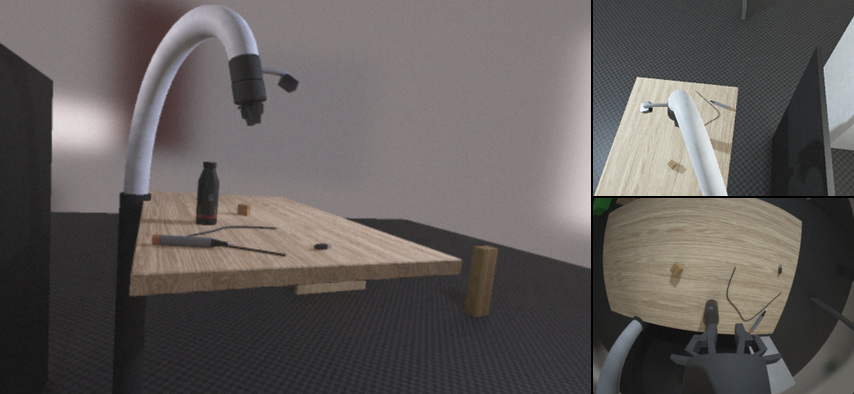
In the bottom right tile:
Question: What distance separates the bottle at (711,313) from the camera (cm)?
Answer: 27.5 cm

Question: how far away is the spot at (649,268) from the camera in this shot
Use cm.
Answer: 29.7 cm

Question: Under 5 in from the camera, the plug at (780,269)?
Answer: No

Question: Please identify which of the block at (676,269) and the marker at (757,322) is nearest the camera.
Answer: The block

